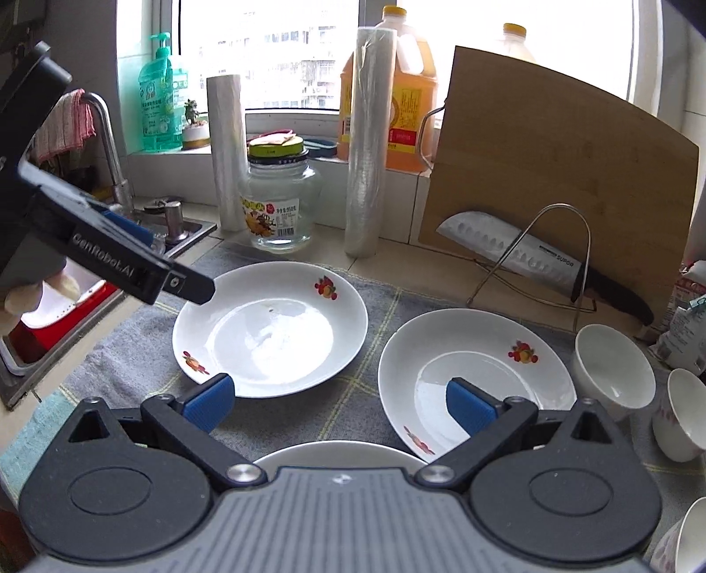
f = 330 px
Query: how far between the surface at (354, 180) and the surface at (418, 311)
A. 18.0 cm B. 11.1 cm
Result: A
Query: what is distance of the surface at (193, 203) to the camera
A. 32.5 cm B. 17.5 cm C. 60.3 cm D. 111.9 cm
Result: C
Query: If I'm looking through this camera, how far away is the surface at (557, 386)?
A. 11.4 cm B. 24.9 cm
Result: B
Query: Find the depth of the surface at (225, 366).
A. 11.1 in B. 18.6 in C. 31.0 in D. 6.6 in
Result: A
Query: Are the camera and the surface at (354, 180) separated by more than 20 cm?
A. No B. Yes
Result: B
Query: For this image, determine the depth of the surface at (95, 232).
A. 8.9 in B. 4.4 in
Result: B
